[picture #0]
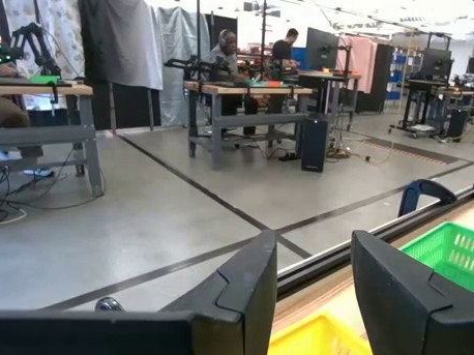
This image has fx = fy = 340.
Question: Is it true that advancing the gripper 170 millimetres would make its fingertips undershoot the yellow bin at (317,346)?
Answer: No.

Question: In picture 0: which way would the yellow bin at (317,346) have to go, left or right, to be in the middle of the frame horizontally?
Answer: Left.

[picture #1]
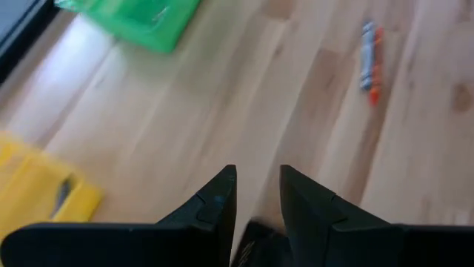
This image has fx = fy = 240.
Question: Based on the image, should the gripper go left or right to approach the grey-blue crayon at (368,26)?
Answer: Right.

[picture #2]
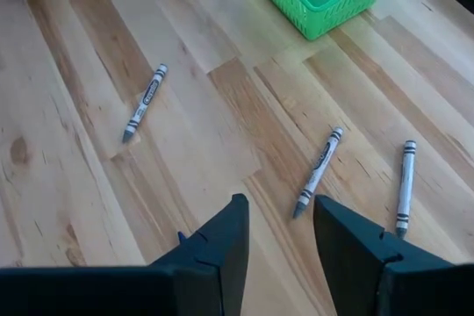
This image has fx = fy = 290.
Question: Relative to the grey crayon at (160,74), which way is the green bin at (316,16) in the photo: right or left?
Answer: Right.

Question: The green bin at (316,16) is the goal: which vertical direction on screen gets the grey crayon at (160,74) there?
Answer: Up.

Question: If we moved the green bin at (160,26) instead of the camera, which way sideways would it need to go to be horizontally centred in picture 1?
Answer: Right.

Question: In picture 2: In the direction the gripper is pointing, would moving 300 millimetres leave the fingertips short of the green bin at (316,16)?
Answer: No.

